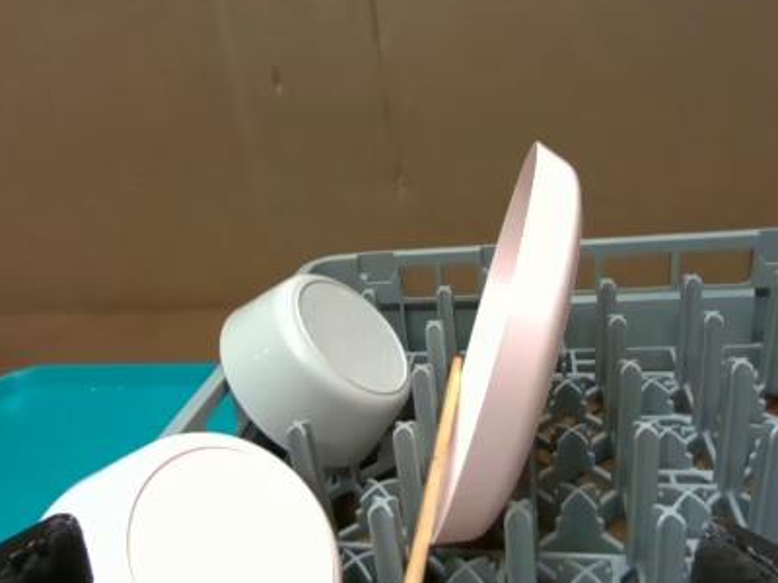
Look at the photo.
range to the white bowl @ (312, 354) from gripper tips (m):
0.235
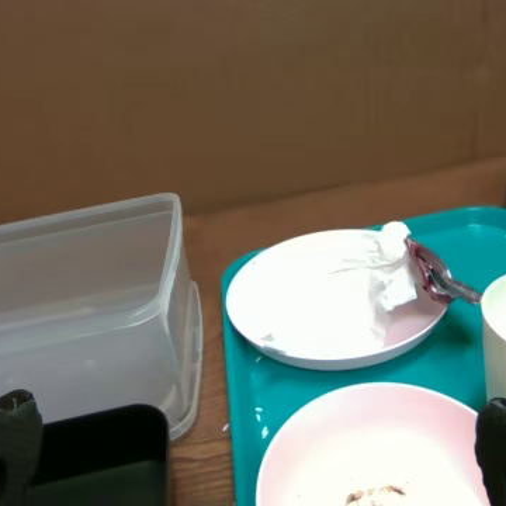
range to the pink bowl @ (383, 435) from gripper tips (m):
0.184
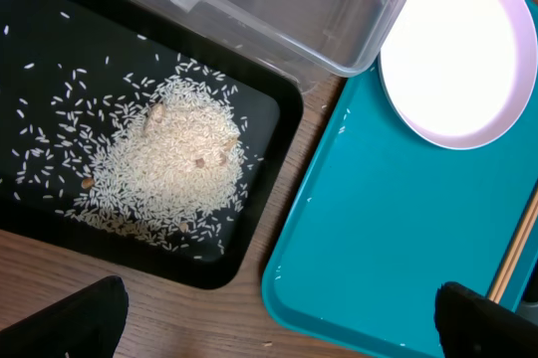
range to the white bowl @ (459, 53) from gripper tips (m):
0.356
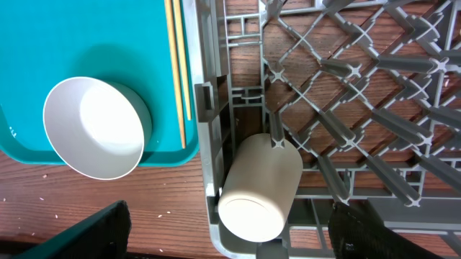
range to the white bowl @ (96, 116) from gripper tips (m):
0.268
